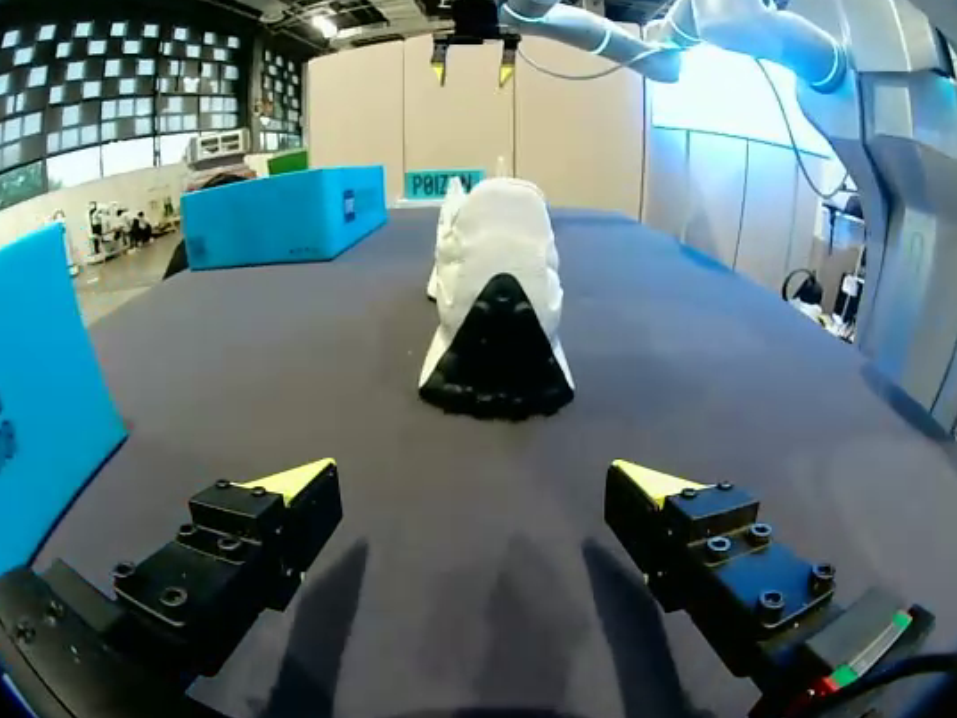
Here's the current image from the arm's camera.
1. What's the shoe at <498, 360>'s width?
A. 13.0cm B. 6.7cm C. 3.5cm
B.
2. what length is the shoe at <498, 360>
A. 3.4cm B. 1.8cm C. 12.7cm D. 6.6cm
C.
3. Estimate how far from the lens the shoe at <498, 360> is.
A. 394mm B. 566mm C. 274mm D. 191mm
D.
